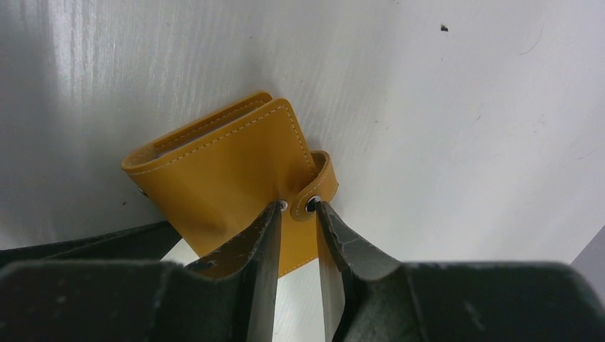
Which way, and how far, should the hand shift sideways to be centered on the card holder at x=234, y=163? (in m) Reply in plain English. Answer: The off-center distance of the card holder at x=234, y=163 from the gripper centerline is 0.028 metres to the left.
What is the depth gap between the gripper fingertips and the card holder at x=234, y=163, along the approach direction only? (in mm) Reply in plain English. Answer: In the gripper's forward direction, the gap from the tips to the card holder at x=234, y=163 measures 7 millimetres.
